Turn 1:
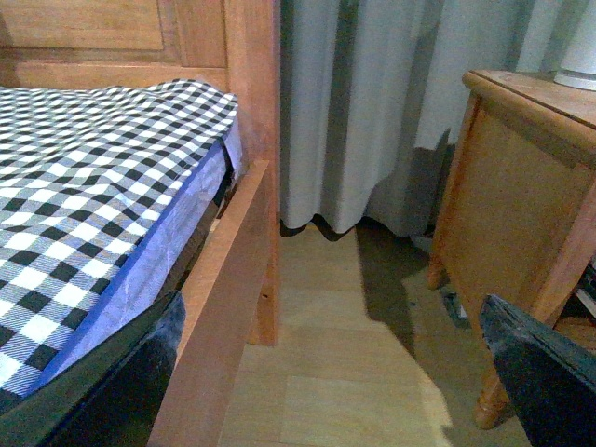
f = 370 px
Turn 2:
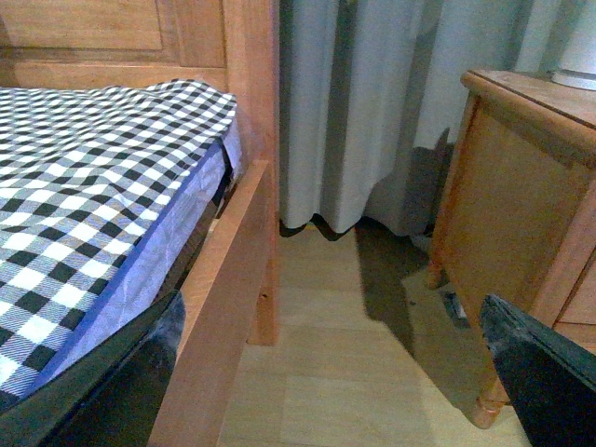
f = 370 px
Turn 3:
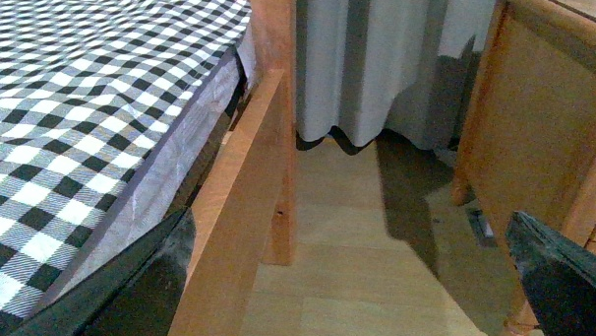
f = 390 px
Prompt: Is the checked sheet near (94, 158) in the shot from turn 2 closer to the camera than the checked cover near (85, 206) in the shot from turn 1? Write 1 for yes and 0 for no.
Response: 0

